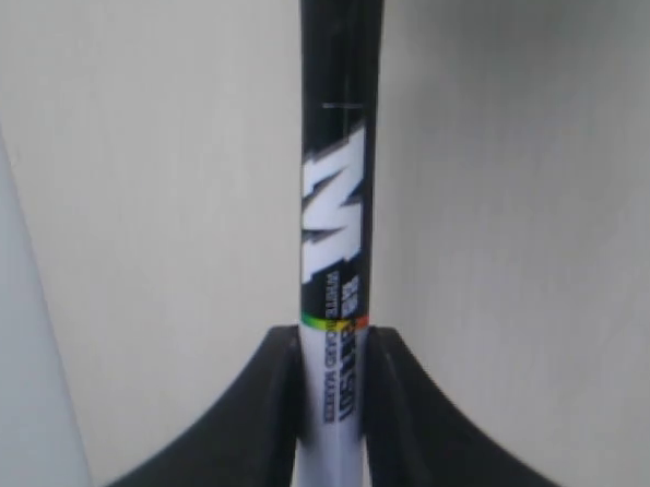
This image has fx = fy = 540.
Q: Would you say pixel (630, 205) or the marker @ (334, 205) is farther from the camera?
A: I'd go with pixel (630, 205).
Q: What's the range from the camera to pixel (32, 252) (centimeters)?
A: Pixel (32, 252) sits about 29.5 cm away.
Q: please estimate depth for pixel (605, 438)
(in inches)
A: 5.3 in, roughly.
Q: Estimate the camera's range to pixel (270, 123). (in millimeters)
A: Estimated at 165 mm.
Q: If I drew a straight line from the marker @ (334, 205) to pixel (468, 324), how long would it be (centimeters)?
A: Best guess: 7.4 cm.
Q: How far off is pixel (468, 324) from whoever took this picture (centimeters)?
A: I'd say 14.7 cm.
